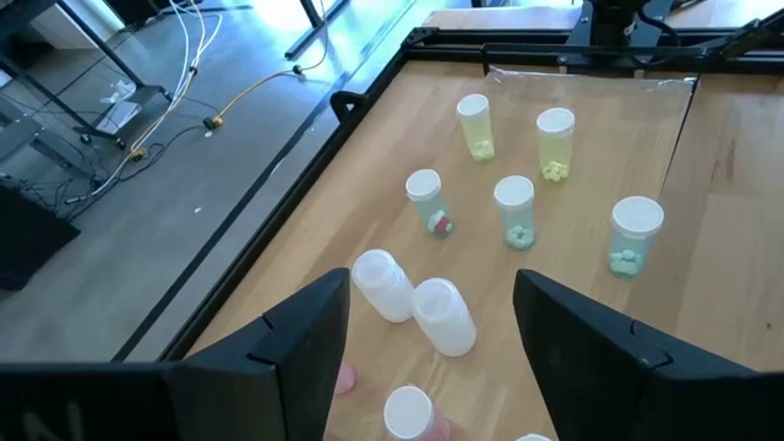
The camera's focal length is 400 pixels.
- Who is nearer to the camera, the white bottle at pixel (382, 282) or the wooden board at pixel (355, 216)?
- The white bottle.
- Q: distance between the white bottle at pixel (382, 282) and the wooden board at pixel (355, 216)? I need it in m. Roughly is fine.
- Approx. 0.33 m.
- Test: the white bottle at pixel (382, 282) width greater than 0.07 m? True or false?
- False.
